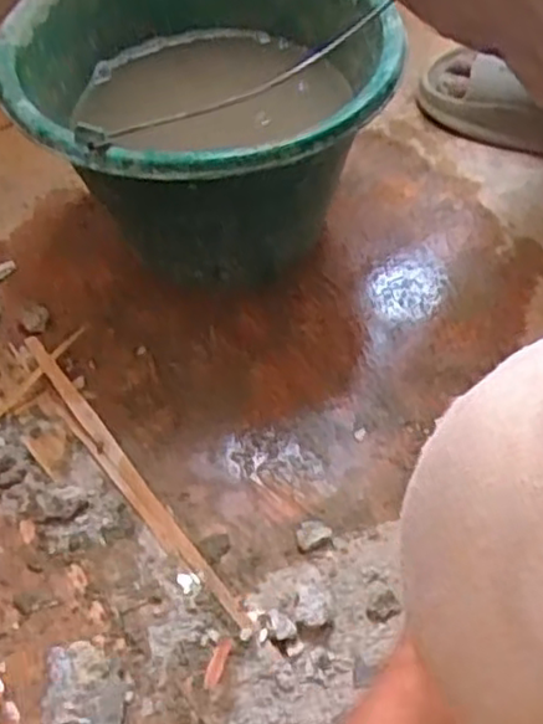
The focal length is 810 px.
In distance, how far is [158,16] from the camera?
2.063 feet

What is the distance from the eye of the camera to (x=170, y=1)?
622 mm

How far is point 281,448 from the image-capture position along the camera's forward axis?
552 mm

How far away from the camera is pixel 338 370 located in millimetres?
587

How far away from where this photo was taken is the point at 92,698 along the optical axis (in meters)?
0.461

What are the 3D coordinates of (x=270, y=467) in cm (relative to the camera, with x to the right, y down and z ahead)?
(-0.1, 7.0, 54.4)

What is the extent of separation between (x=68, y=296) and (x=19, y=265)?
64mm

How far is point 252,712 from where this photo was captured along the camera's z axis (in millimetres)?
464

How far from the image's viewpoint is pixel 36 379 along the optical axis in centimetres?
58.5

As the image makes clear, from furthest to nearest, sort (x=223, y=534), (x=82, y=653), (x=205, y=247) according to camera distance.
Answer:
1. (x=205, y=247)
2. (x=223, y=534)
3. (x=82, y=653)

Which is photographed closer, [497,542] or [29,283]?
[497,542]

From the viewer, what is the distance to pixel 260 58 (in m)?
0.648

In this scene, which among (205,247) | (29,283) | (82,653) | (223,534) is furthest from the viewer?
(29,283)

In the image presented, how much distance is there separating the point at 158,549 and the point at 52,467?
97 millimetres

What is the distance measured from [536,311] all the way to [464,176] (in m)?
0.155

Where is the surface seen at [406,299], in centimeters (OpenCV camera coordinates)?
(10.4, -4.8, 61.4)

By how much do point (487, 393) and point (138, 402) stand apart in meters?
0.416

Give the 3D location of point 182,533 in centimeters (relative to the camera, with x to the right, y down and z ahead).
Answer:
(-5.7, 10.9, 52.2)

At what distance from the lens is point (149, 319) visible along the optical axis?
2.038ft

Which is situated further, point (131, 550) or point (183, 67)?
point (183, 67)

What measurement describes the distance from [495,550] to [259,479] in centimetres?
36.8

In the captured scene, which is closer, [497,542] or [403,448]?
[497,542]

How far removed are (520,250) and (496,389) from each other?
0.473m
